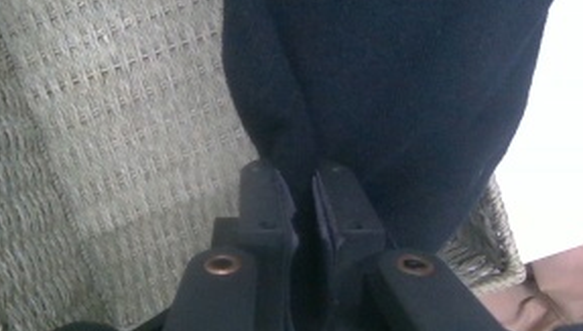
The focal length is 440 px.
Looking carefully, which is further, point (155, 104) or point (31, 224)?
point (155, 104)

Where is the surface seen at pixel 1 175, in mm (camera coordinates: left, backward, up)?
(172, -245, -6)

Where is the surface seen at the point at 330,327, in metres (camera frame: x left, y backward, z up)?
(-0.007, -0.084, -0.031)

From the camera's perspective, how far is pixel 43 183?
0.288 meters

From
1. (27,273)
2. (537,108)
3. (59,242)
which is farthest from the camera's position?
(537,108)

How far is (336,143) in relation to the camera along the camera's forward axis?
14.2cm

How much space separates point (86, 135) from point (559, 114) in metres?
0.355

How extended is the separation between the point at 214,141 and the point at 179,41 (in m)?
0.075

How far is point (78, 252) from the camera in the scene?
1.006 ft

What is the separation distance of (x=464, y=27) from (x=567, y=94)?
25.6cm

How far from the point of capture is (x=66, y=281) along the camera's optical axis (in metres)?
0.277

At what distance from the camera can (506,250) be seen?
8.99 inches

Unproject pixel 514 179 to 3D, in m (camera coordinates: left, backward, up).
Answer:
(-0.170, -0.354, -0.011)

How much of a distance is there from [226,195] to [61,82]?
5.70 inches

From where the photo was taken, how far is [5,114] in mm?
268

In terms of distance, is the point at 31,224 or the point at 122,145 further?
the point at 122,145

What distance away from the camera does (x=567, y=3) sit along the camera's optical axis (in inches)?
13.63

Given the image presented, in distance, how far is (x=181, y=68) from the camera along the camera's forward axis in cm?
31.2

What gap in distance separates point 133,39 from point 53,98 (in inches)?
2.82

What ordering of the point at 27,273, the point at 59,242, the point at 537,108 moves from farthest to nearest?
the point at 537,108 > the point at 59,242 > the point at 27,273

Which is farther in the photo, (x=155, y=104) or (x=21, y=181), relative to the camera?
(x=155, y=104)

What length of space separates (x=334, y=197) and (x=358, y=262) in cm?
1.6

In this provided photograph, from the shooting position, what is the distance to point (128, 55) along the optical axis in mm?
308
